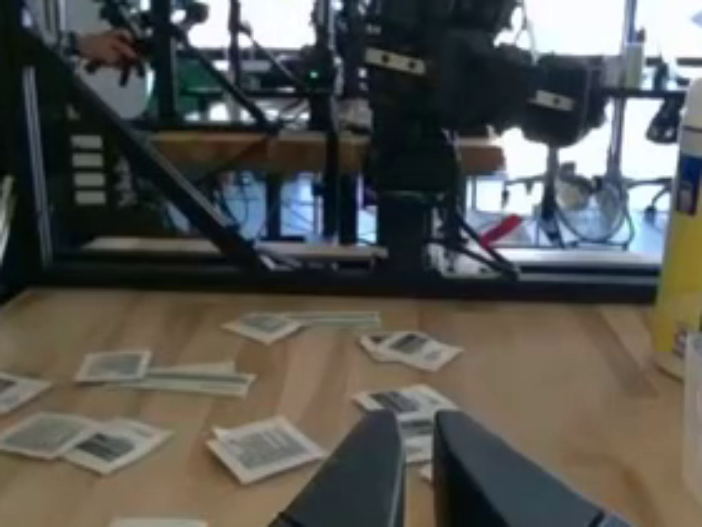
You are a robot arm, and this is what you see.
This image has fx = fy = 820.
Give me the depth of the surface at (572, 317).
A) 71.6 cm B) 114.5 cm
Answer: A
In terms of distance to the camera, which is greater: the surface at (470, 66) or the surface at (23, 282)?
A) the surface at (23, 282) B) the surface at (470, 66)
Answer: A
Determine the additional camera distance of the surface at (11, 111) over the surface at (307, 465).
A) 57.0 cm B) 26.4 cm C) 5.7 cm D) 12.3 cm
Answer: B
